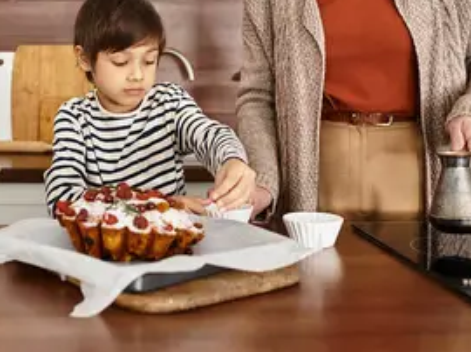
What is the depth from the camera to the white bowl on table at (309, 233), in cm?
116.3
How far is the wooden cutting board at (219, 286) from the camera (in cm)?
89.6
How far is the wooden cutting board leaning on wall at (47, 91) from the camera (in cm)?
267.8
